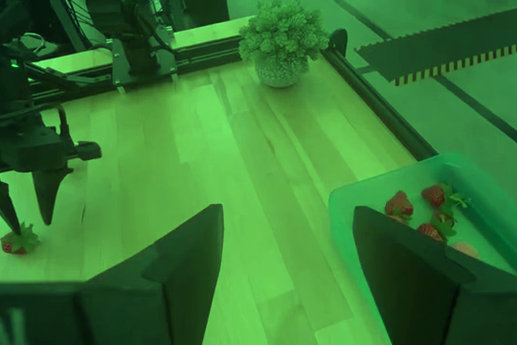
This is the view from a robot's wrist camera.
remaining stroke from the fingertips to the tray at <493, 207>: 22 cm
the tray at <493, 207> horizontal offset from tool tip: right by 25 cm
